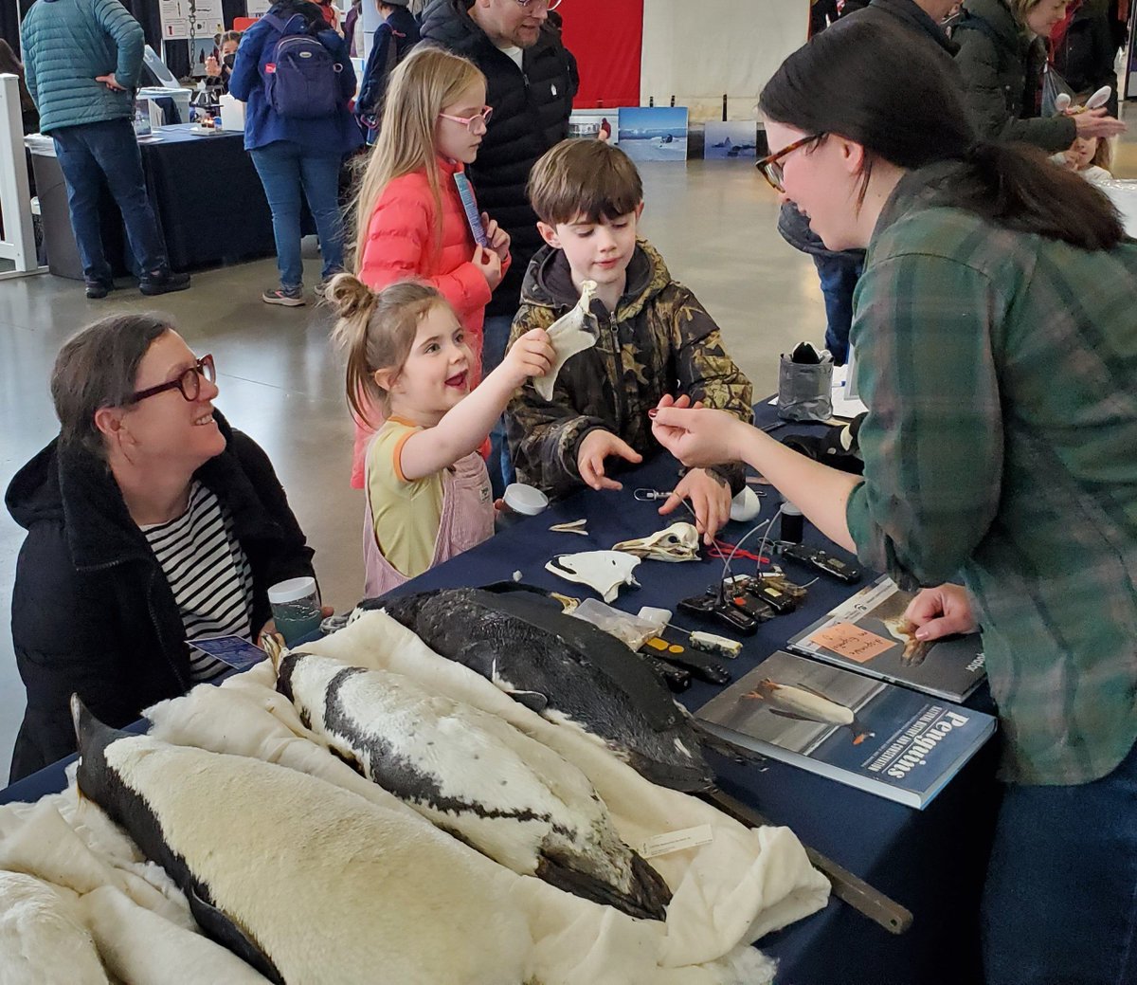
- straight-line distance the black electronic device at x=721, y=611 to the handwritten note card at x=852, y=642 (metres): 0.15
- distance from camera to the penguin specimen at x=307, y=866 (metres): 1.40
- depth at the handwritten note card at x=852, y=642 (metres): 1.91
